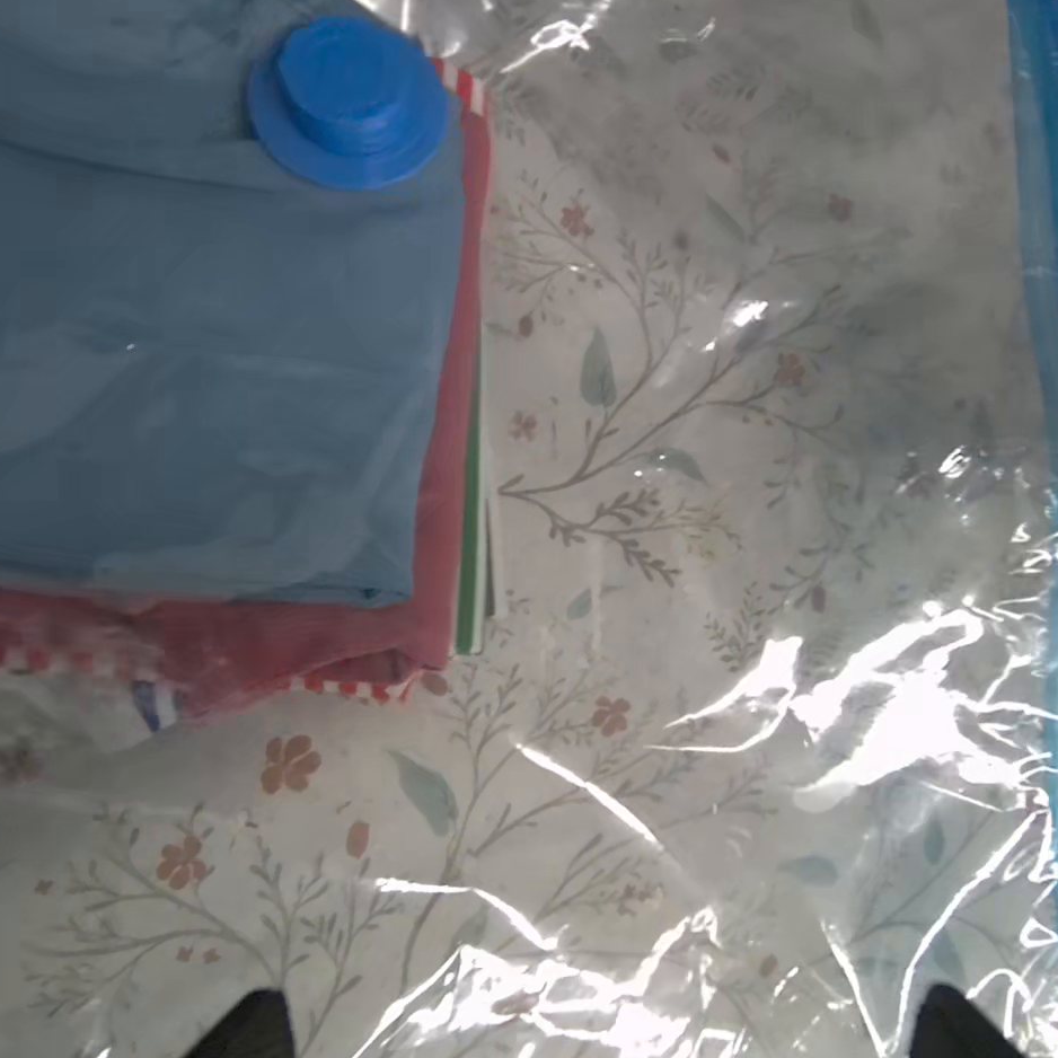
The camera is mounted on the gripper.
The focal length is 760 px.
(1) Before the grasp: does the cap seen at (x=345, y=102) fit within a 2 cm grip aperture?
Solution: no
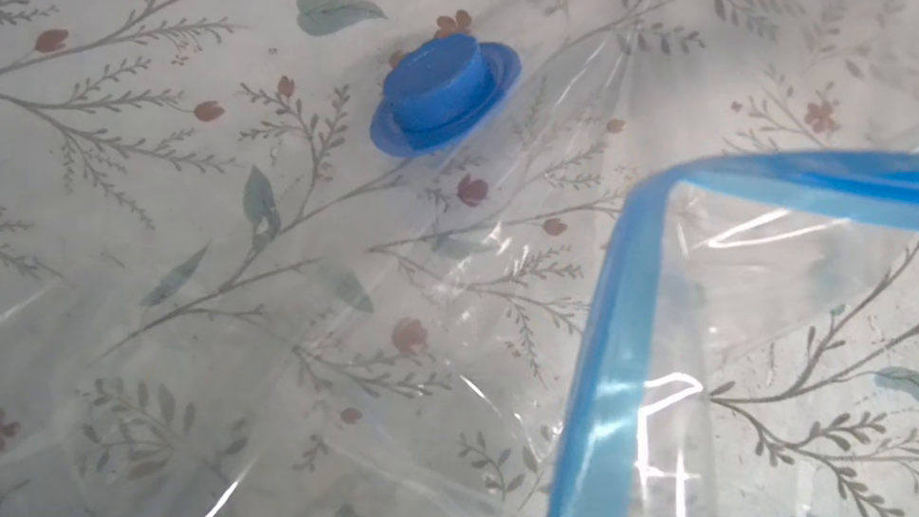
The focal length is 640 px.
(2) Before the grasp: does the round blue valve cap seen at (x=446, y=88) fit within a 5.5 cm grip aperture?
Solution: yes
